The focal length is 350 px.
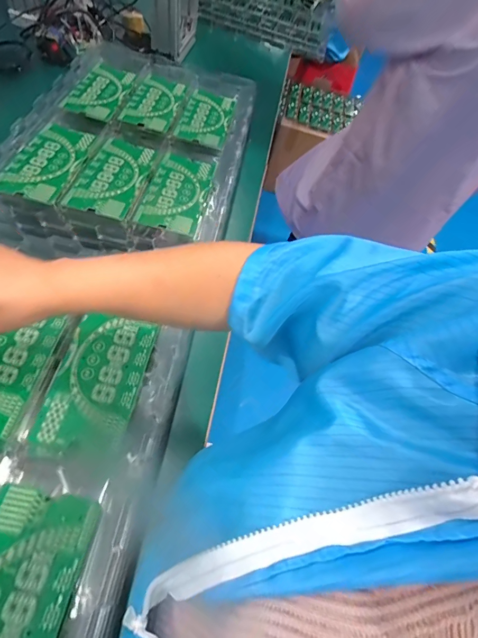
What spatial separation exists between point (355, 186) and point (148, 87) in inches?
22.84

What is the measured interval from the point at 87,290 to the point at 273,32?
1.376 meters

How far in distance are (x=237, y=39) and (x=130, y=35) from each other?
0.376 m

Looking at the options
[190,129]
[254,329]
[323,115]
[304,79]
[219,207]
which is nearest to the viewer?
[254,329]

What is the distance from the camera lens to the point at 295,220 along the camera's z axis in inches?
45.40

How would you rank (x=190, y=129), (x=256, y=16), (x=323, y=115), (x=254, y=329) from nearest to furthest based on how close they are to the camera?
(x=254, y=329)
(x=190, y=129)
(x=256, y=16)
(x=323, y=115)

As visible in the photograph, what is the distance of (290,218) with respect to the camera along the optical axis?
116.4cm

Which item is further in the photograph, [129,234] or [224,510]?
[129,234]

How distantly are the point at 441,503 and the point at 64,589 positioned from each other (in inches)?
15.42

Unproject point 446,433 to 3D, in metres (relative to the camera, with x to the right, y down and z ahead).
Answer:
(0.106, 0.059, 0.181)

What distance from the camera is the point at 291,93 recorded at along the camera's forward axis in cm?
160.0

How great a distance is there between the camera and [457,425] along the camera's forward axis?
17.9 cm

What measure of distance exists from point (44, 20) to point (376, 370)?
1.353m

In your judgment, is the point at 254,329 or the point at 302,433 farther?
the point at 254,329

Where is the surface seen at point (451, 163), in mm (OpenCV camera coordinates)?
(606, -443, 1005)

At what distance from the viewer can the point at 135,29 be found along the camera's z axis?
1.066 metres

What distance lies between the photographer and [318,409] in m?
0.221

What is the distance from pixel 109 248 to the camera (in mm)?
635

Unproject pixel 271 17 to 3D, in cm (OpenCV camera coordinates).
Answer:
(11.3, -105.2, 122.8)

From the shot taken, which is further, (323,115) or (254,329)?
(323,115)

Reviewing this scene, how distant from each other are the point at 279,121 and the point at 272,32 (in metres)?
0.360

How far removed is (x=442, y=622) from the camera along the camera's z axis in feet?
0.500

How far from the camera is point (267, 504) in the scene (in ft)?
0.653
